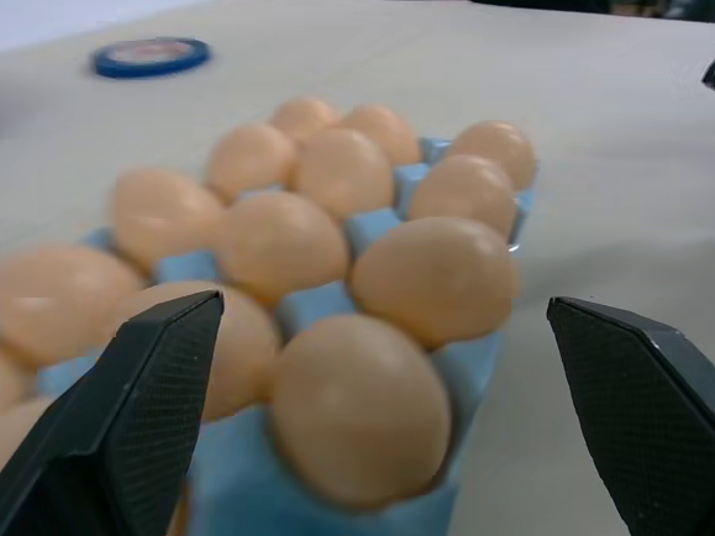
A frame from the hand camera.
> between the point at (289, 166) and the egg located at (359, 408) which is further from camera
The point at (289, 166).
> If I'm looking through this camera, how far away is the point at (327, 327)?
0.123 metres.
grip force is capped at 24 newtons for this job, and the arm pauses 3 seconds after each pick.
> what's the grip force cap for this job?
24 newtons
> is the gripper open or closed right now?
it's open, with a wide gap between the two fingers.
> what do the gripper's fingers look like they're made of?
they look like black plastic or rubber.
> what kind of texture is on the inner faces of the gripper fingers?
a fine, ridged texture
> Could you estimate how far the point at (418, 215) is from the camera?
0.190 metres.
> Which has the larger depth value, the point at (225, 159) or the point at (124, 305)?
The point at (225, 159).
